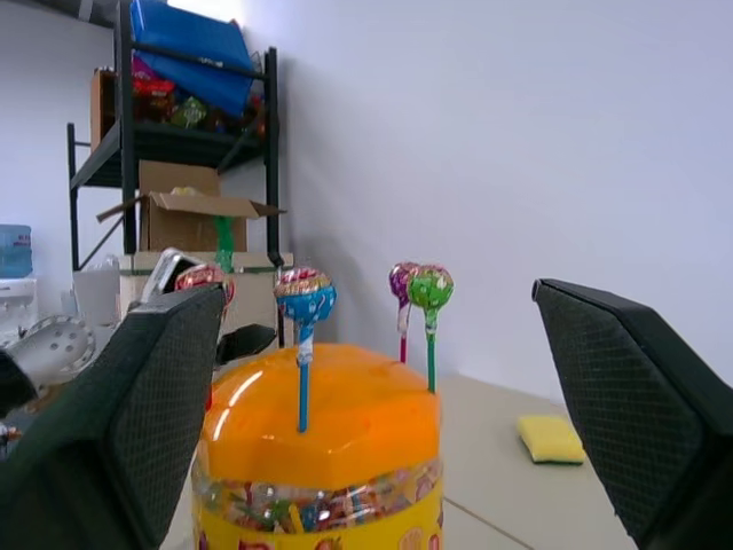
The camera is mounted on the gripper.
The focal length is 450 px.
Q1. Say the depth of the spot at pixel [415, 434].
A: 217 mm
B: 670 mm
C: 123 mm
D: 381 mm
A1. A

Q2. Please identify which of the spot at pixel [624, 496] and the spot at pixel [392, 512] is nearest the camera.
A: the spot at pixel [624, 496]
B: the spot at pixel [392, 512]
A2. A

Q3. Distance of the spot at pixel [285, 520] from the lens?
A: 193 mm
B: 326 mm
A3. A

Q4. From the camera, how far is the spot at pixel [340, 510]?
A: 197 mm
B: 101 mm
A4. A

Q5. What's the distance to the spot at pixel [348, 524] from the camera position?
A: 286 mm
B: 198 mm
C: 137 mm
A5. B

Q6. What's the camera depth reading for the spot at pixel [365, 426]?
A: 132 mm
B: 208 mm
A6. B

Q7. Let me check the distance from the spot at pixel [365, 426] to the spot at pixel [392, 512].
A: 77 mm
B: 42 mm
A7. B

